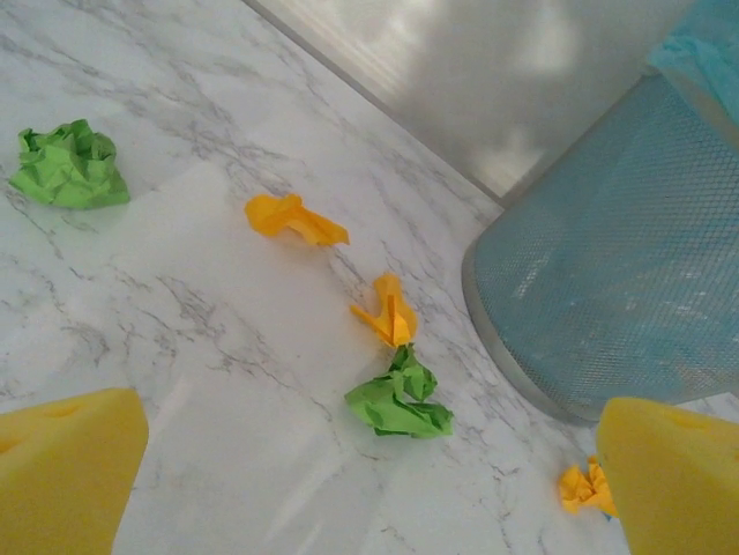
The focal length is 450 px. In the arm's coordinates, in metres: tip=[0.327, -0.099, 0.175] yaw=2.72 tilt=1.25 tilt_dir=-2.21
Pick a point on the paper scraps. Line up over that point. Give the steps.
Paper scraps: at (401, 399)
Where the gripper would land: (175, 527)
Gap right in the picture ≈ 0.102 m
Gap up in the picture ≈ 0.074 m
Picture right, in the arm's axes = (cos(yaw), sin(yaw)) = (cos(2.72), sin(2.72)) = (-0.912, 0.409)
Picture up, in the arm's axes = (-sin(yaw), cos(yaw)) = (-0.409, -0.912)
Move = gap right · picture right + gap up · picture up = 0.102 · (-0.912, 0.409) + 0.074 · (-0.409, -0.912) = (-0.123, -0.026) m
Target = tip + move = (0.327, -0.099) + (-0.123, -0.026) = (0.204, -0.125) m
Length of the move = √((-0.123)² + (-0.026)²) = 0.126 m
Lined up before moving (within 0.02 m)? 0.126 ≥ 0.02, so no
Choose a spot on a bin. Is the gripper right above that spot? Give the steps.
Bin: at (624, 254)
Where the gripper would land: (175, 527)
Gap right in the picture ≈ 0.203 m
Gap up in the picture ≈ 0.157 m
Picture right, in the arm's axes = (cos(yaw), sin(yaw)) = (cos(2.72), sin(2.72)) = (-0.912, 0.409)
Picture up, in the arm's axes = (-sin(yaw), cos(yaw)) = (-0.409, -0.912)
Move = gap right · picture right + gap up · picture up = 0.203 · (-0.912, 0.409) + 0.157 · (-0.409, -0.912) = (-0.249, -0.060) m
Target = tip + move = (0.327, -0.099) + (-0.249, -0.060) = (0.078, -0.159) m
Length of the move = √((-0.249)² + (-0.060)²) = 0.256 m
Lined up (within 0.02 m)? 0.256 ≥ 0.02, so no
